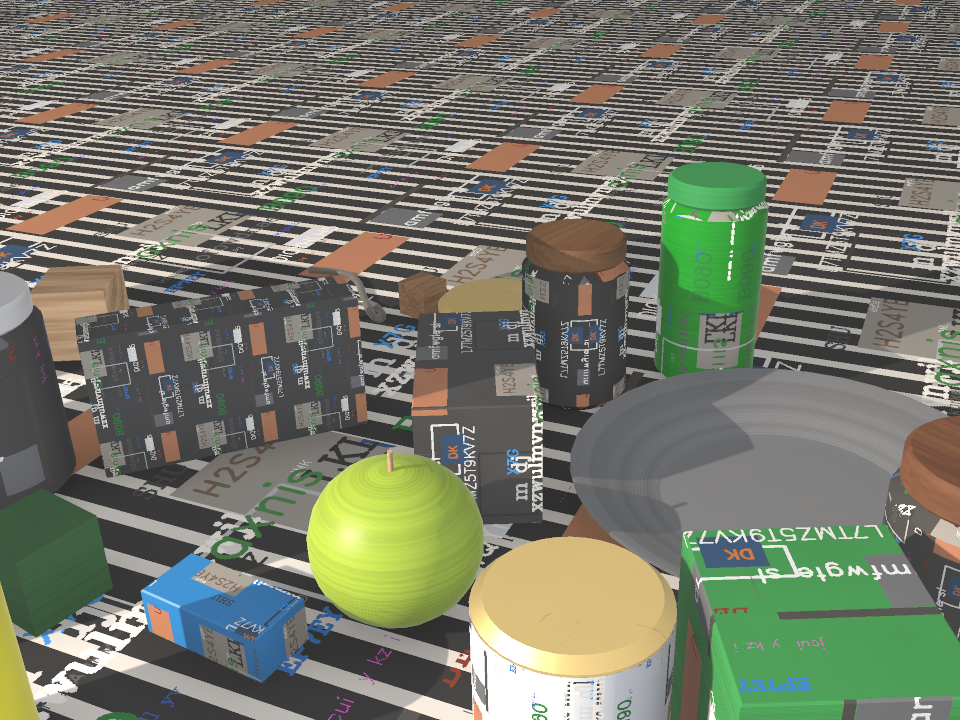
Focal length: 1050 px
Q1. For this photo, is the block near (50,560) or the box near (223,372) closer to the camera?
A1. block

Q2. Next: the jar near (577,310) or pixel (484,211), which is closer to the camera?
A2. jar near (577,310)

Q3. What's the range from the camera to pixel (28,169), in millimetres?
A3. 1226

Q4. Distance of pixel (530,646) from the lens, in millimetres?
A4. 311

